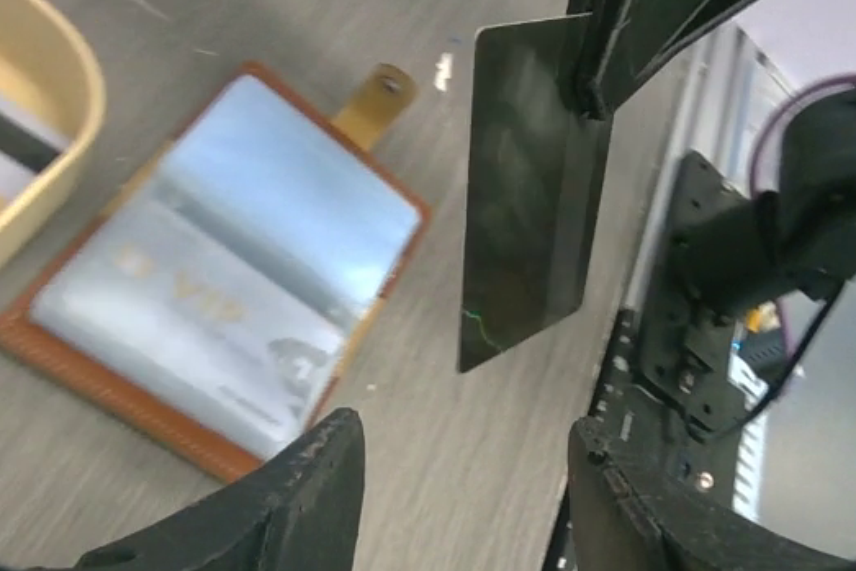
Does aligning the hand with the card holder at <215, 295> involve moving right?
No.
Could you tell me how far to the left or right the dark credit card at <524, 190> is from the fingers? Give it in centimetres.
Best guess: 1.4 centimeters right.
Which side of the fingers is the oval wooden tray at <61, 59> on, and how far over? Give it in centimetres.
From here, 12.9 centimeters left.
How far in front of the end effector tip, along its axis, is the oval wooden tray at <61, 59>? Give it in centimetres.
13.0 centimeters ahead.
